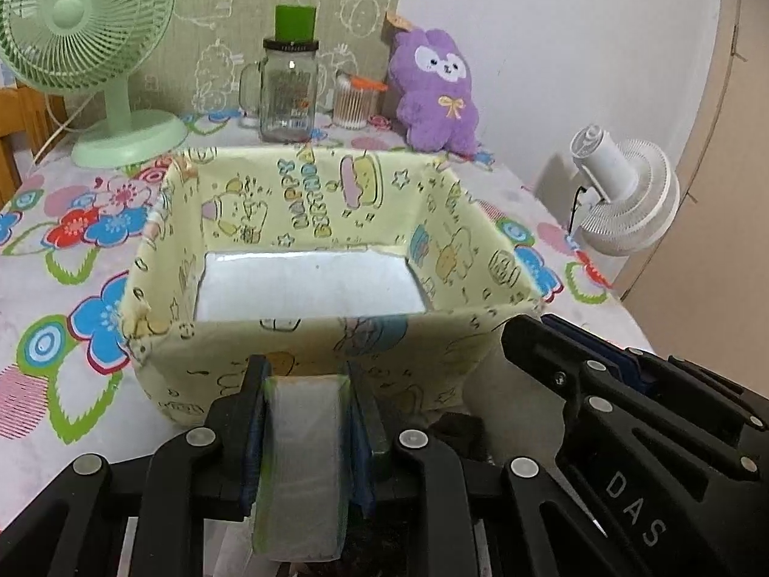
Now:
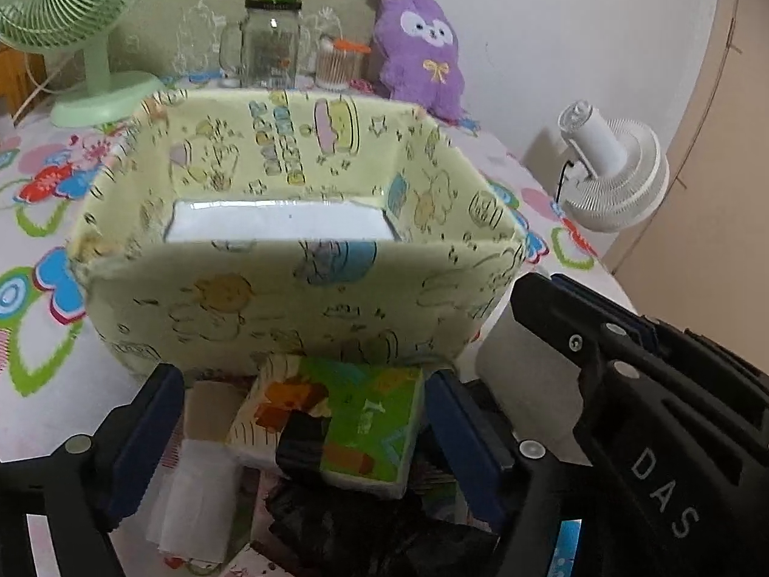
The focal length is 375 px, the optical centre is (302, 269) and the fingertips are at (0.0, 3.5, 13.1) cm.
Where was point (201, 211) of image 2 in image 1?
[232, 263]
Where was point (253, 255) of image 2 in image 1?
[299, 334]
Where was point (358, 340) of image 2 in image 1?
[386, 394]
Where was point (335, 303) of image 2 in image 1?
[368, 367]
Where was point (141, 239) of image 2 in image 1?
[181, 300]
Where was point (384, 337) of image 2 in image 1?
[411, 390]
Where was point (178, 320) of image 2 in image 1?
[226, 387]
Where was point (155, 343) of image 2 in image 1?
[201, 403]
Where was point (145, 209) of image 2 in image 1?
[182, 269]
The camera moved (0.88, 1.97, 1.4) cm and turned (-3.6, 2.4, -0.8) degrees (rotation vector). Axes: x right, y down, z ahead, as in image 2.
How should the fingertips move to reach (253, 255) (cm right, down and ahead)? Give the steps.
Match in image 1: (299, 334)
Lens distortion: small
Corrected for the turn = (299, 334) rotated by (3.6, -2.4, 0.8) degrees = (283, 310)
Parallax in y = 310 - 255 = 55 px
Pixels from centre = 310 - 269 = 41 px
Depth = (focal length * move down - pixels from centre * move ahead) / parallax = (375 * 1.97 - 41 * 1.4) / 55 = (738.75 - 57.4) / 55 = 681.35 / 55 = 12.4 cm
Right of the camera = (x - centre x) * depth / focal length = (253 - 302) * 12.4 / 375 = -1.6 cm
Down from the camera = (y - centre y) * depth / focal length = (255 - 269) * 12.4 / 375 = -0.5 cm
Offset = (right, down, depth) - fingertips = (-1.6, -0.5, 12.4) - (0.0, 3.5, 13.1) = (-1.6, -4.0, -0.7) cm
Is that point where the fingertips would close? no
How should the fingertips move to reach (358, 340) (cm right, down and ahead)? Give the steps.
Match in image 1: (386, 394)
Lens distortion: too large to triangulate
Estimated depth ≈ 17.3 cm
Right of the camera = (x - centre x) * depth / focal length = (358 - 302) * 17.3 / 375 = 2.6 cm
Down from the camera = (y - centre y) * depth / focal length = (340 - 269) * 17.3 / 375 = 3.3 cm
Offset = (right, down, depth) - fingertips = (2.6, 3.3, 17.3) - (0.0, 3.5, 13.1) = (2.6, -0.2, 4.2) cm
Is that point where the fingertips would close? no
